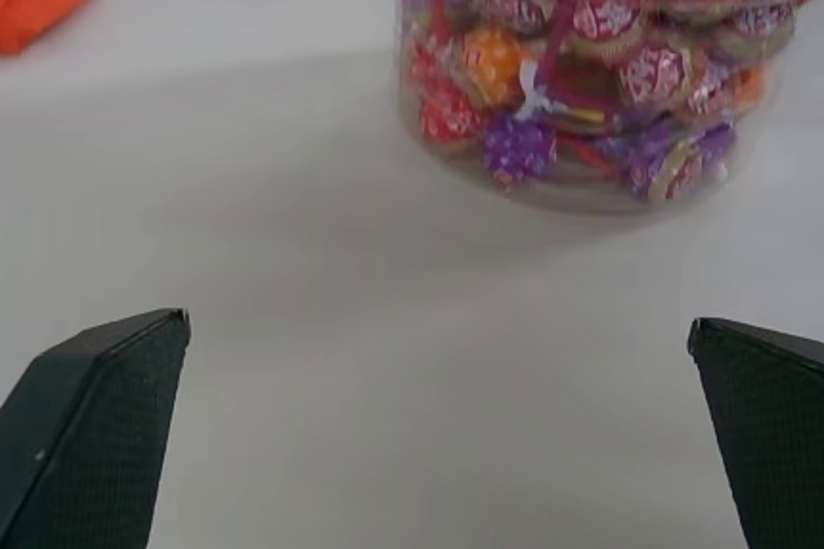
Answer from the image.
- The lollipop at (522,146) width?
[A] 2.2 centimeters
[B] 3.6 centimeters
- [A]
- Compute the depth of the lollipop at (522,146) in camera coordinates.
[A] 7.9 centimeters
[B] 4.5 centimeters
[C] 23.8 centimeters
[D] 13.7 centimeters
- [C]
